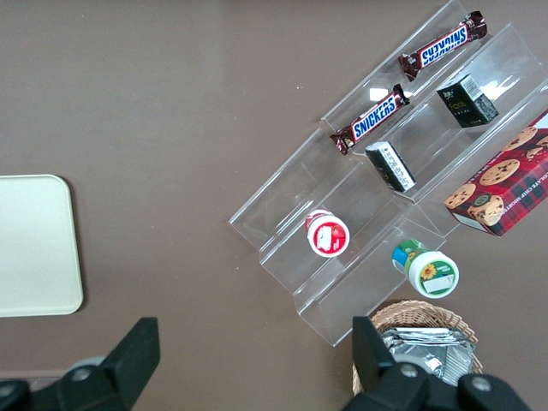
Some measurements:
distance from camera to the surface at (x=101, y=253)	61.3 cm
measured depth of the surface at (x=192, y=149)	59.2 cm
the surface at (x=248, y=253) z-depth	62.2 cm
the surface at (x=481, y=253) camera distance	63.1 cm
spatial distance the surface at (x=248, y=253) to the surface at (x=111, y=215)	25.2 cm
